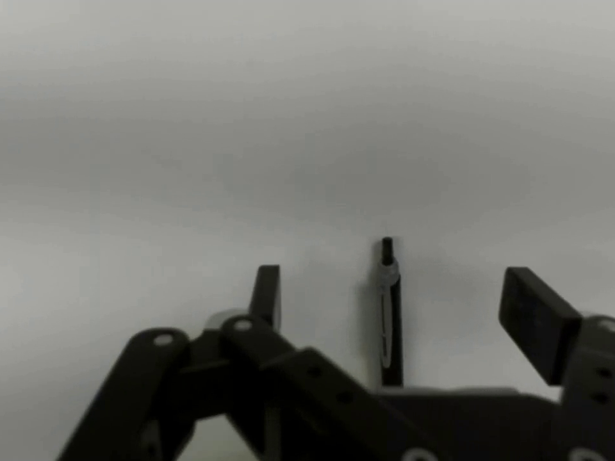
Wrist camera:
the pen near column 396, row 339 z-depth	22 centimeters
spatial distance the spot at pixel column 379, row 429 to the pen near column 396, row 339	15 centimeters
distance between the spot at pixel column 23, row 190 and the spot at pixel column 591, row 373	22 centimeters
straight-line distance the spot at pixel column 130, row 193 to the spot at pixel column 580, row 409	19 centimeters
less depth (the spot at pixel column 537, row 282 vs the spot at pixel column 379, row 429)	the spot at pixel column 379, row 429
